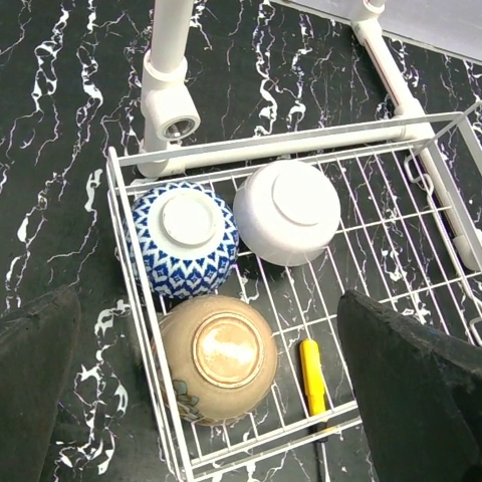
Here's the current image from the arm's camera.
nearer of the blue-white patterned bowl located at (185, 223) and the dish rack: the blue-white patterned bowl
required jaw opening for the white bowl located at (285, 201): 10.3 cm
line length the dish rack located at (409, 271) to the white bowl located at (285, 201): 22.2 cm
the white bowl located at (285, 201) distance from lens: 40.5 cm
